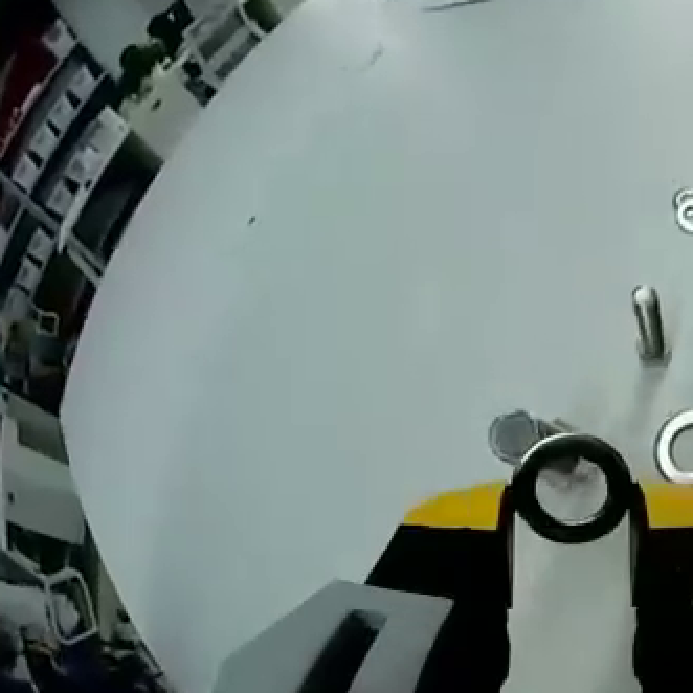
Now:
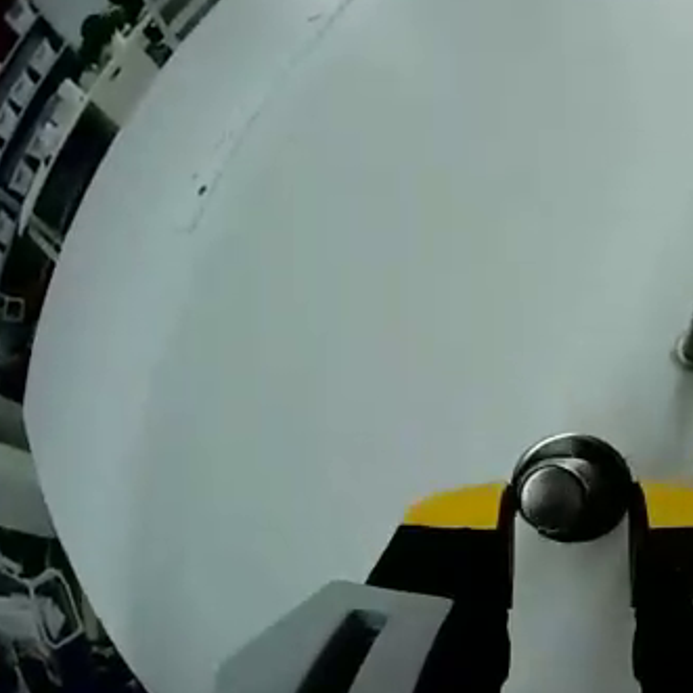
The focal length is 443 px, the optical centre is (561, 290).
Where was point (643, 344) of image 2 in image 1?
[614, 348]
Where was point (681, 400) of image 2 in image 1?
[642, 391]
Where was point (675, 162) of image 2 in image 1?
[650, 196]
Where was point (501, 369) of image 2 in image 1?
[499, 368]
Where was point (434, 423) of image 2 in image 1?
[443, 412]
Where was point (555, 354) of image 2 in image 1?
[542, 356]
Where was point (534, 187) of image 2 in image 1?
[533, 221]
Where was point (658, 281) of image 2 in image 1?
[629, 296]
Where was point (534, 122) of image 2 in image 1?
[535, 166]
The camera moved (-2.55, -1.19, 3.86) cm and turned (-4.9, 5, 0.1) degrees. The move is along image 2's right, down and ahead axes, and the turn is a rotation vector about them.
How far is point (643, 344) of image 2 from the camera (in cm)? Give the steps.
Same point in image 1: (614, 348)
Lens distortion: small
Corrected for the turn = (614, 348) rotated by (4.9, -5, -0.1) degrees = (575, 309)
Parallax in x = 575 - 643 = -68 px
Pixels from centre = 575 - 561 = 14 px
Depth = (focal length × move right - pixels from centre × move ahead) / parallax = (443 × (-2.55) - 14 × 3.86) / (-68) = (-1129.65 - 54.04) / (-68) = -1183.69 / (-68) = 17.4 cm
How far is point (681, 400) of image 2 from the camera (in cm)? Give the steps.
Same point in image 1: (642, 391)
Lens distortion: small
Corrected for the turn = (642, 391) rotated by (4.9, -5, -0.1) degrees = (602, 351)
Parallax in x = 602 - 681 = -79 px
Pixels from centre = 602 - 561 = 41 px
Depth = (focal length × move right - pixels from centre × move ahead) / parallax = (443 × (-2.55) - 41 × 3.86) / (-79) = (-1129.65 - 158.26) / (-79) = -1287.91 / (-79) = 16.3 cm
